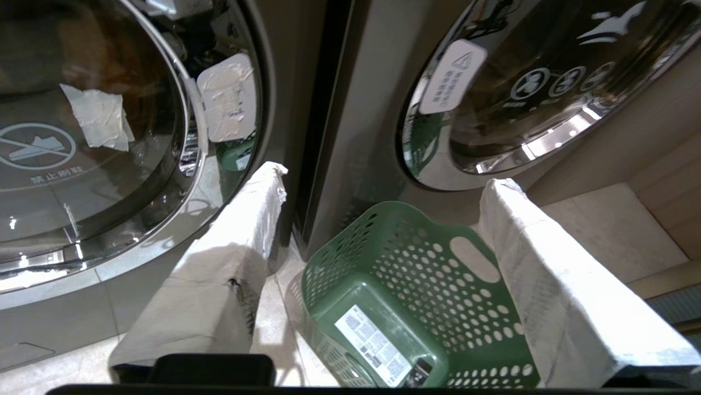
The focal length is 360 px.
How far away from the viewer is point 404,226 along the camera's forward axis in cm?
66.9

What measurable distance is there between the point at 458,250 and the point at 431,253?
2.32 inches

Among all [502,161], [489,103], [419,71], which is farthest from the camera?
[502,161]

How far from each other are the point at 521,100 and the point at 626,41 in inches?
6.40

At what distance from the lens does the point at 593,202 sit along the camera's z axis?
114.5 centimetres

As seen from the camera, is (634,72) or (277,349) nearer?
(634,72)

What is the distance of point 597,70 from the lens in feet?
1.76

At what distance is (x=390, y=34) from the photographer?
0.33 meters

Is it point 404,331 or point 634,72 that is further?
point 404,331

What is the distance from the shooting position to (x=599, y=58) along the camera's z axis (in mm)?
512

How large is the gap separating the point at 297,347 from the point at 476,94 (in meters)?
0.60

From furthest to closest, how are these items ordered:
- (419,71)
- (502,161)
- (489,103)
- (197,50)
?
(502,161) → (489,103) → (419,71) → (197,50)

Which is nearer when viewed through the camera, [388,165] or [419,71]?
[419,71]

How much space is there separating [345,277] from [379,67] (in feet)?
1.82

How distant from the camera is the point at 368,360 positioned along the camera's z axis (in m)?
0.77

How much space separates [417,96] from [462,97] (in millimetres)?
81

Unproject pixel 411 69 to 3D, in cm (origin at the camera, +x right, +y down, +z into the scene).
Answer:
(6.3, -14.0, 37.6)

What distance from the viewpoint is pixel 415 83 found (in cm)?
38.8

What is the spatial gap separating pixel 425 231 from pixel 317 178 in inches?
9.05

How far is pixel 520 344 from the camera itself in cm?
58.7

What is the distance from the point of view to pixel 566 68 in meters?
0.50

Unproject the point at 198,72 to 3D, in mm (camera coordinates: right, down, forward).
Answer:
(-120, -102, 279)

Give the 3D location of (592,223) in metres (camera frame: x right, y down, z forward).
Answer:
(0.751, 0.063, 1.102)
